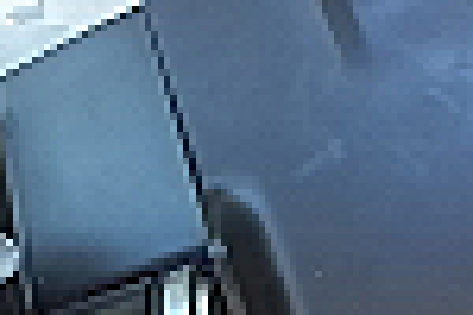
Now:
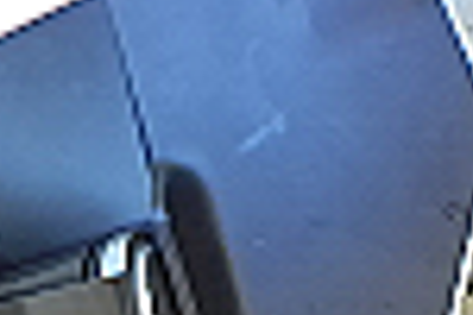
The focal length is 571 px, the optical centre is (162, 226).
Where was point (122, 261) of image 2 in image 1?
[185, 303]
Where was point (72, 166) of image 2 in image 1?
[118, 197]
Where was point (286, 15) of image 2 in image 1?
[337, 37]
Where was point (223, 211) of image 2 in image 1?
[279, 242]
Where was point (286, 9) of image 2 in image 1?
[336, 31]
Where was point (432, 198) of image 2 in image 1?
out of view
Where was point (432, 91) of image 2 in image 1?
out of view
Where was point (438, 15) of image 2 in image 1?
out of view
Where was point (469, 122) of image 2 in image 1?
out of view
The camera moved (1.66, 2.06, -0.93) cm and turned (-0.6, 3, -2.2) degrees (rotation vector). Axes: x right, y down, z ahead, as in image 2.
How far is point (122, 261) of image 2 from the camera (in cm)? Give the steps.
Same point in image 1: (185, 303)
Lens distortion: small
Corrected for the turn = (185, 303) rotated by (0.6, -3, 2.2) degrees = (152, 297)
Shift in y = 297 - 261 = 36 px
Pixels from centre = 297 - 226 = 71 px
Depth = (focal length * move down - pixels from centre * move ahead) / shift = (571 * 2.06 - 71 * (-0.93)) / 36 = (1176.26 - (-66.03)) / 36 = 1242.29 / 36 = 34.5 cm
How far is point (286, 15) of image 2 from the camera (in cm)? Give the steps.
Same point in image 1: (337, 37)
Lens distortion: small
Corrected for the turn = (337, 37) rotated by (0.6, -3, 2.2) degrees = (312, 39)
Shift in x = 312 - 286 = 26 px
Pixels from centre = 312 - 162 = 150 px
Depth = (focal length * move right - pixels from centre * move ahead) / shift = (571 * 1.66 - 150 * (-0.93)) / 26 = (947.86 - (-139.5)) / 26 = 1087.36 / 26 = 41.8 cm
